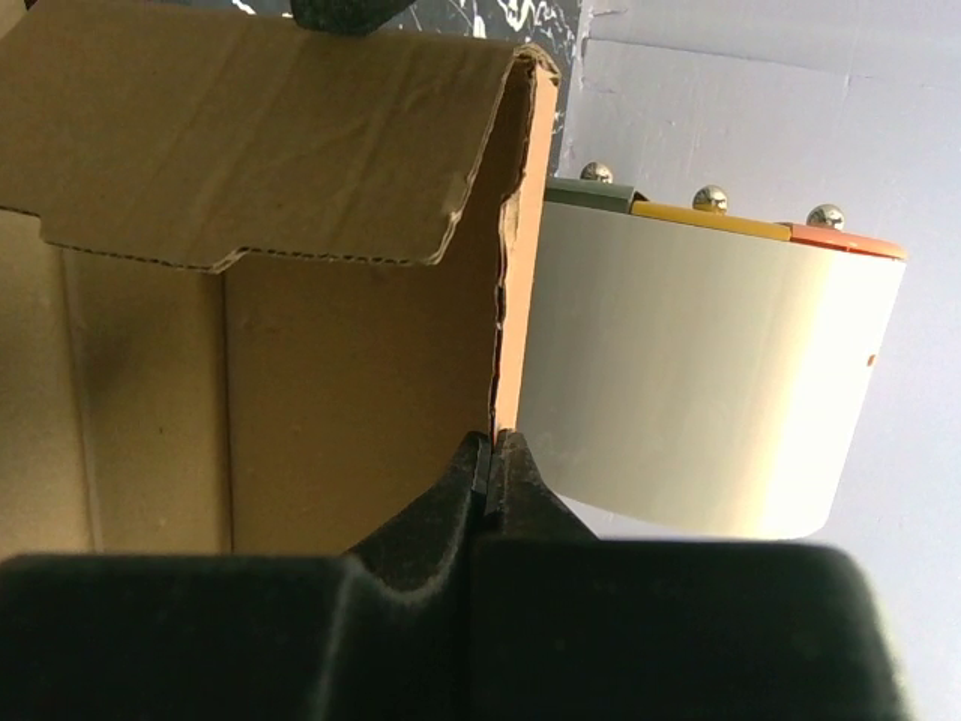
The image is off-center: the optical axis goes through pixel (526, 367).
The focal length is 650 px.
From the spot where the gripper fingertips meet, where is the white cylinder? I want three numbers in mm, along the camera axes x right, y down, z forward. Answer: (101, -37, 184)
